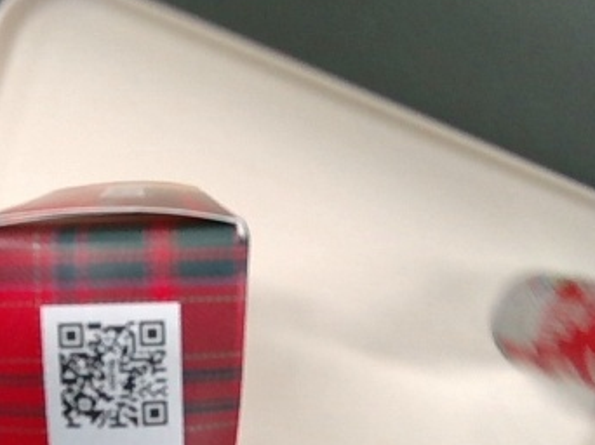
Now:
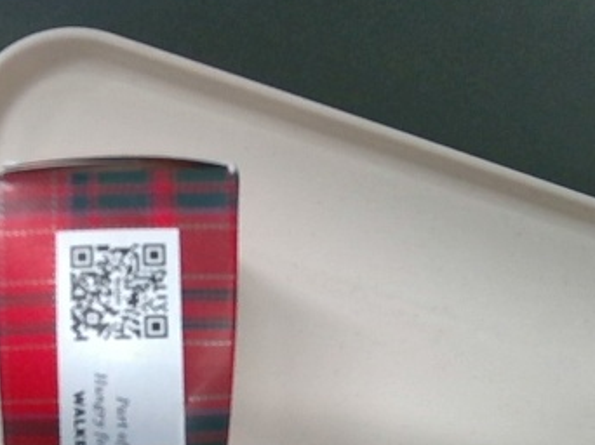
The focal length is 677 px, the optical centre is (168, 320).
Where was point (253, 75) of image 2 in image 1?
[189, 11]
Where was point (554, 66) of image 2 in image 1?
[404, 18]
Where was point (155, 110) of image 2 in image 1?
[119, 32]
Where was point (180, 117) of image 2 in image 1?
[136, 38]
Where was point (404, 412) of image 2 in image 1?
[276, 254]
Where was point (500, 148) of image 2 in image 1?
[359, 75]
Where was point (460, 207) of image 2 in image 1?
[327, 115]
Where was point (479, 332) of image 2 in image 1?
[332, 204]
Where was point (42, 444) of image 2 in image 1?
moved
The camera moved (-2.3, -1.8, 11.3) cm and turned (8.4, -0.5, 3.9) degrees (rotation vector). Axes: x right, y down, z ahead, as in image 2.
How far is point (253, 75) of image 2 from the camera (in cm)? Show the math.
In image 1: (189, 11)
Lens distortion: small
Corrected for the turn = (189, 11) rotated by (-8.4, 0.5, -3.9) degrees = (177, 123)
Disparity in x = 177 − 253 = -76 px
Pixels from centre = 177 − 168 = 9 px
Depth = (focal length × move right − pixels from centre × move ahead) / disparity = (677 × (-2.3) − 9 × 11.3) / (-76) = (-1557.1 − 101.7) / (-76) = -1658.8 / (-76) = 21.8 cm
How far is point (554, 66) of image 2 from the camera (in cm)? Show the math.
In image 1: (404, 18)
Lens distortion: small
Corrected for the turn = (404, 18) rotated by (-8.4, 0.5, -3.9) degrees = (381, 115)
Disparity in x = 381 − 554 = -173 px
Pixels from centre = 381 − 168 = 213 px
Depth = (focal length × move right − pixels from centre × move ahead) / disparity = (677 × (-2.3) − 213 × 11.3) / (-173) = (-1557.1 − 2406.9) / (-173) = -3964 / (-173) = 22.9 cm
